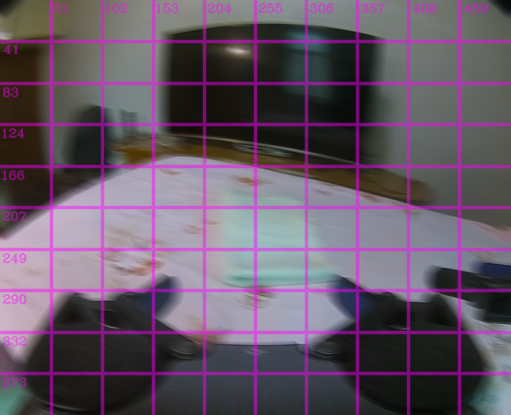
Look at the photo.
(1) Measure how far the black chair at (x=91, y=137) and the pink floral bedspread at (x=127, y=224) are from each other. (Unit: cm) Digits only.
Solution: 193.3
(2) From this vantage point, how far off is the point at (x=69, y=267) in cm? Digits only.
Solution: 31.6
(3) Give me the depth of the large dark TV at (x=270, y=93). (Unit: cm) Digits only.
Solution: 106.5
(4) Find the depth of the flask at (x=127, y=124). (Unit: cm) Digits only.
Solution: 151.2
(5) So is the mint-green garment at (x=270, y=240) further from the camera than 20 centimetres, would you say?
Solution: yes
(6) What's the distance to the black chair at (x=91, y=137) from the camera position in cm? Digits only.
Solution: 172.2
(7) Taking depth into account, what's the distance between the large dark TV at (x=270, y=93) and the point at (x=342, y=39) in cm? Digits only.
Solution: 46.0
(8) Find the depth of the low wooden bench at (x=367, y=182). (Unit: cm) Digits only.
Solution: 104.9
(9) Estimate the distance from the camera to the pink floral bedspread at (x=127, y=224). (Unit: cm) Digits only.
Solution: 45.0
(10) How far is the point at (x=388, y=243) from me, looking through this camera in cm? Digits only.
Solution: 47.5
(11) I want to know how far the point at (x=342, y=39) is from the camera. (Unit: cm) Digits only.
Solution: 81.7
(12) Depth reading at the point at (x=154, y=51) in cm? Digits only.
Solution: 135.0
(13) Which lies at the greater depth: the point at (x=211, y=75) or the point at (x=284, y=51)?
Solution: point at (x=211, y=75)
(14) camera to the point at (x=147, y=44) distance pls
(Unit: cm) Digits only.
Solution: 133.5
